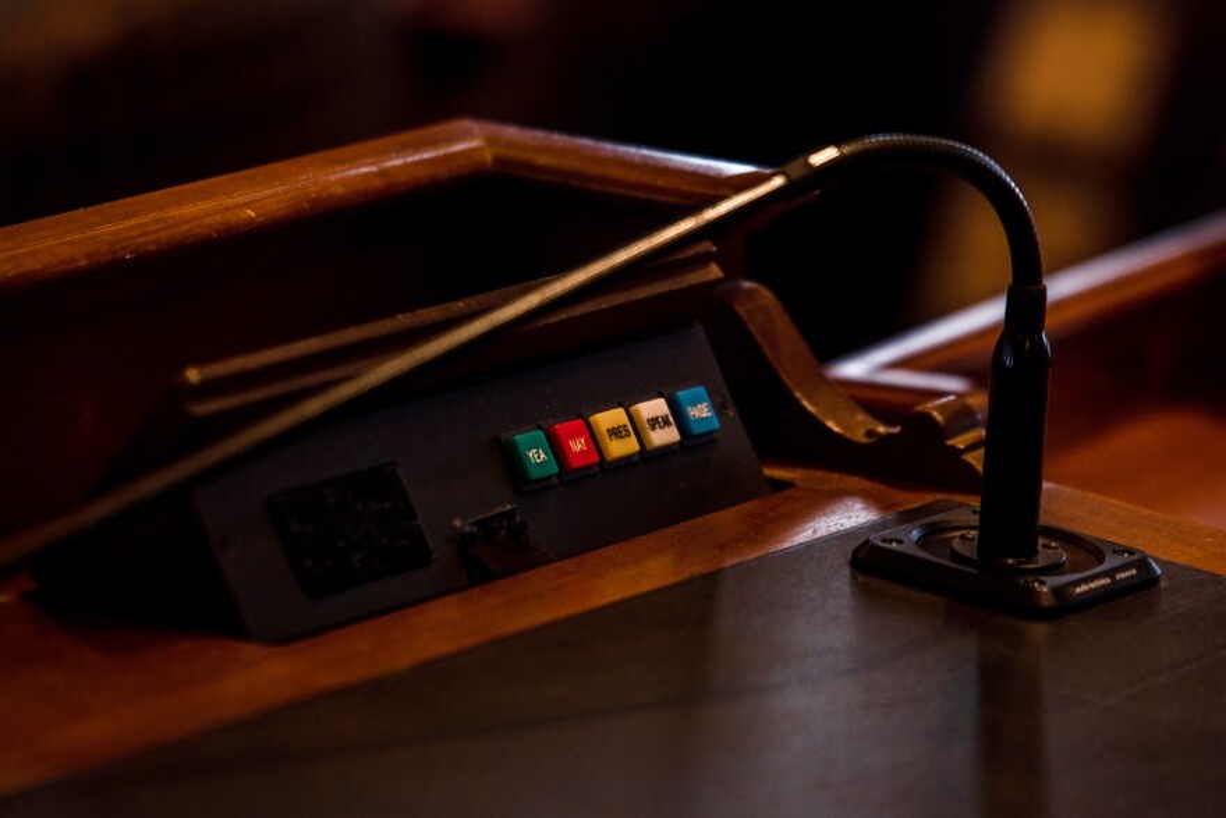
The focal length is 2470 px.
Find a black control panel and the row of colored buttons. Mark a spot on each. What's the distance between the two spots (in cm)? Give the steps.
Black control panel: pixel (435, 492), depth ≈ 92.3 cm
Row of colored buttons: pixel (612, 434), depth ≈ 97.2 cm
Offset across the image ≈ 6.9 cm
Depth offset = 97.2 − 92.3 = 4.9 cm
Total distance = √(offset across the image² + depth offset²) = √(6.9² + 4.9²) = 8.5 cm
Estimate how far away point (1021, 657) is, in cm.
85.4
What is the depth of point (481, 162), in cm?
112.3
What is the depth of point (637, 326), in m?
1.002
